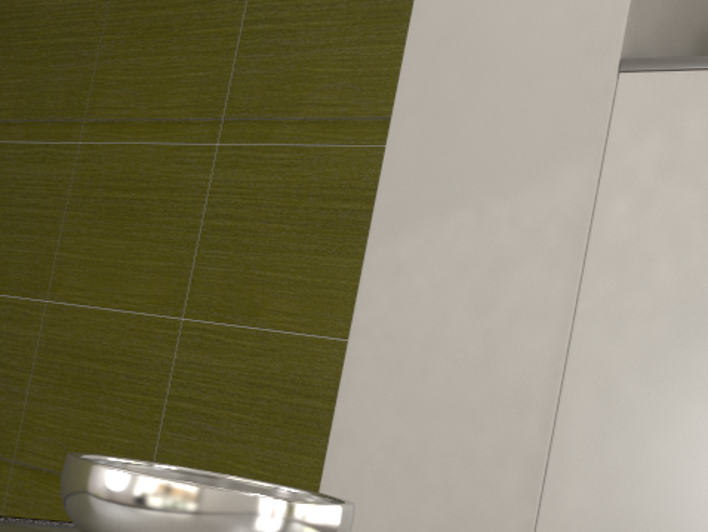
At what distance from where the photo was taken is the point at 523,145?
2.55m

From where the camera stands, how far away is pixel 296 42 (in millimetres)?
3033

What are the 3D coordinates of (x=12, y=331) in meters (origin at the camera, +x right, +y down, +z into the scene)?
(-0.88, 0.17, 3.51)

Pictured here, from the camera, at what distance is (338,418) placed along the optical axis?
2.70 meters

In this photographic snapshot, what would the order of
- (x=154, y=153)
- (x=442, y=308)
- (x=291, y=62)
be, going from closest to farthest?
(x=442, y=308), (x=291, y=62), (x=154, y=153)

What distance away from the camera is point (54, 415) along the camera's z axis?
3.32 m

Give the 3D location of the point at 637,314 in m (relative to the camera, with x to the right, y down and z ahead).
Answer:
(0.50, 0.08, 2.30)

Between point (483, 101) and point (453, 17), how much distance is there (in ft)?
0.71

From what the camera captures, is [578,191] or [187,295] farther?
[187,295]

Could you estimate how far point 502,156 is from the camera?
101 inches

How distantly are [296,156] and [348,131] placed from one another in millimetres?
152

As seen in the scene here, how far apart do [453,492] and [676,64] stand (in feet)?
2.93

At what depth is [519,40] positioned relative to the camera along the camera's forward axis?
261cm

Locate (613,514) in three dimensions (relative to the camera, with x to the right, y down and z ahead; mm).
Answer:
(451, 432, 2234)

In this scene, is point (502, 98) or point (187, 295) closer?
point (502, 98)

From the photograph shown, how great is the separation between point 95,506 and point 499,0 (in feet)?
5.41

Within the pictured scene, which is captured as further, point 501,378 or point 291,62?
point 291,62

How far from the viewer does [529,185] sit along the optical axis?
2514 millimetres

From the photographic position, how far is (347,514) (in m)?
1.38

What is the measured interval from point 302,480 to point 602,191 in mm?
872

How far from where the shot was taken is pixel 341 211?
9.27 ft

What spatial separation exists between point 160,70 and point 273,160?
1.66ft

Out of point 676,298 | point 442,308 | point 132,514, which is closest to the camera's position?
point 132,514
